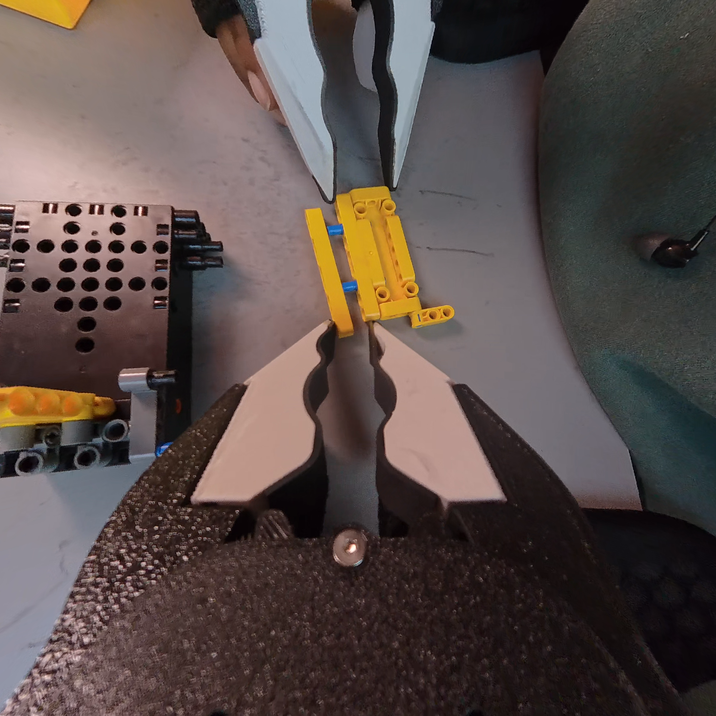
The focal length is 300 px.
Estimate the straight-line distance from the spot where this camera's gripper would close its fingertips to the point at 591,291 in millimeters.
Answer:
126

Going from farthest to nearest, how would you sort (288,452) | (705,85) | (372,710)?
(705,85)
(288,452)
(372,710)

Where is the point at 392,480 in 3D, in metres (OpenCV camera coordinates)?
(0.008, 0.029, 0.072)

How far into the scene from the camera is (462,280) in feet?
0.570

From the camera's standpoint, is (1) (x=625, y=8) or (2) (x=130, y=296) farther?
(1) (x=625, y=8)

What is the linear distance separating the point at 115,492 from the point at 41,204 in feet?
0.391

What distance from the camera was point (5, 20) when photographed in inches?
6.13

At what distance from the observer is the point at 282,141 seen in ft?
0.560

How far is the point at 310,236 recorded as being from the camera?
155 mm

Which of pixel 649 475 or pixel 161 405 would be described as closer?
pixel 161 405

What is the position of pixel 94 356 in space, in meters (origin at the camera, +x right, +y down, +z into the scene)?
(-0.098, 0.000, 0.112)

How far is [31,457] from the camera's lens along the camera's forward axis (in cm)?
9.6

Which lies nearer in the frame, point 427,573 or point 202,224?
point 427,573

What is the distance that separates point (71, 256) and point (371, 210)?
0.135 metres

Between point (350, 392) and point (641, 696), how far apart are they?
0.121m

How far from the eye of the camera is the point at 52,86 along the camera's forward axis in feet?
0.504

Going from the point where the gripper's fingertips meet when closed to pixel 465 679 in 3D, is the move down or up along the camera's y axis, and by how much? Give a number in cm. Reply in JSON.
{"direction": "down", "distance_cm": 5.6}

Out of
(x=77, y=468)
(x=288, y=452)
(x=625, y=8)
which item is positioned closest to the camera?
(x=288, y=452)

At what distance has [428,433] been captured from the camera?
3.12 inches

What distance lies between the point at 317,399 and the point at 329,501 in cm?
6.3

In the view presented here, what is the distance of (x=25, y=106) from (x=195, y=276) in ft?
0.395

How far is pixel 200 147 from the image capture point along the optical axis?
161 mm

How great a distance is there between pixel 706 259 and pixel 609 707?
0.560 feet

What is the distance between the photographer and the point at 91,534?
12.1 cm

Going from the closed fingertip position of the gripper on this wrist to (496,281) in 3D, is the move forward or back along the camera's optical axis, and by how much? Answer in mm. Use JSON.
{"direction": "forward", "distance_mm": 25}

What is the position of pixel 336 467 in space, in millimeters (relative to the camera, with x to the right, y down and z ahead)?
(-10, 52, 142)

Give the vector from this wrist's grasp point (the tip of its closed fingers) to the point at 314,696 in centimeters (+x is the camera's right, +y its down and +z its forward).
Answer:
(-0.5, 5.7, -11.5)
